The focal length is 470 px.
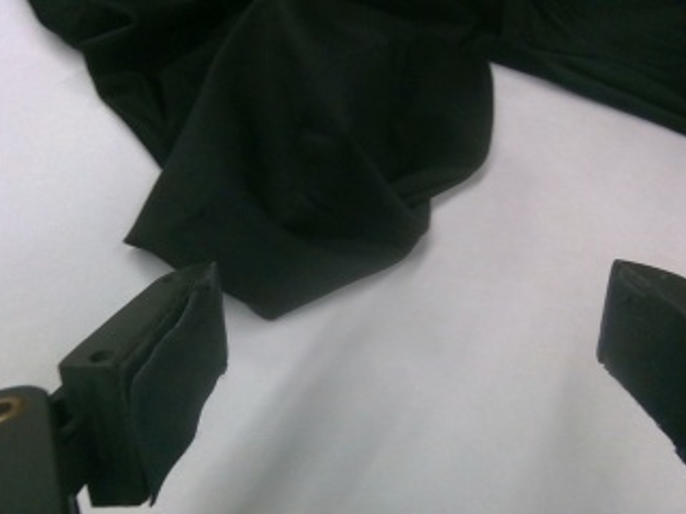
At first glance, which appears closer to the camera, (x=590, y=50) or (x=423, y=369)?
(x=423, y=369)

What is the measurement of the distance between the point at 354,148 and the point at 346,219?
2.3cm

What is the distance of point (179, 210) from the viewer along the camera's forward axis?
153 millimetres

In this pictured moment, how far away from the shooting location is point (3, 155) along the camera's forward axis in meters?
0.182

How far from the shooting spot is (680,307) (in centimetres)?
7.3

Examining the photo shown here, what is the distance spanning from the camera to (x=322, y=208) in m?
0.152

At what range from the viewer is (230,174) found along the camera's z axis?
154 mm

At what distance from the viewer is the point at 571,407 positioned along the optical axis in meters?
0.147

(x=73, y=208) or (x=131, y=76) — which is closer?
(x=73, y=208)

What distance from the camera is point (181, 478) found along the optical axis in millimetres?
129

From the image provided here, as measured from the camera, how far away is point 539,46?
23.9 centimetres

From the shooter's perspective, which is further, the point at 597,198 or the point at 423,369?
the point at 597,198

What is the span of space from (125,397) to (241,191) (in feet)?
0.320

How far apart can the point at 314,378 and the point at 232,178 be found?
0.069 m

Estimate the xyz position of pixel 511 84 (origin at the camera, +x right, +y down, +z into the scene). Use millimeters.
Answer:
(86, -88, 232)

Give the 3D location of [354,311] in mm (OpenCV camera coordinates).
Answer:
(4, 19, 159)

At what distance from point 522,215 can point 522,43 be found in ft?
0.358
